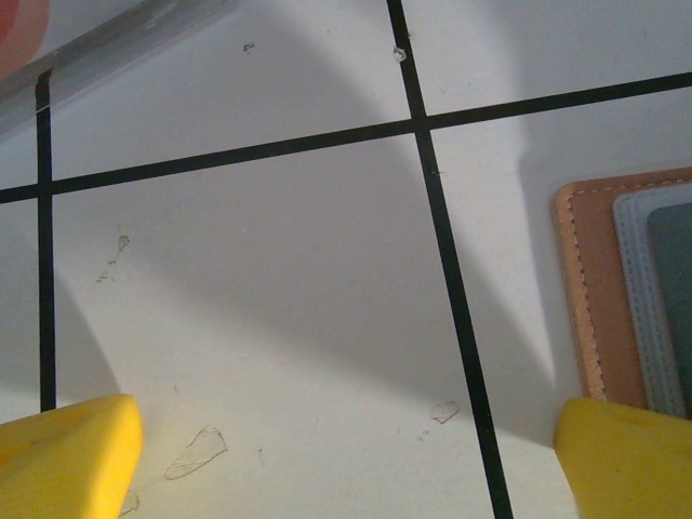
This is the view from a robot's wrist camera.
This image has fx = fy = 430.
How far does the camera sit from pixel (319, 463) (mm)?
Approximately 95 mm
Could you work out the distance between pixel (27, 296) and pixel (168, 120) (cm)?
Approximately 5.7 cm
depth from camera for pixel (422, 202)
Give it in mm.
Approximately 105 mm
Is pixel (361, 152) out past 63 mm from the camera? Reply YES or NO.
YES
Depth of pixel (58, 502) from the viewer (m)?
Approximately 0.069 m
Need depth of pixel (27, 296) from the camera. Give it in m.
Approximately 0.106 m
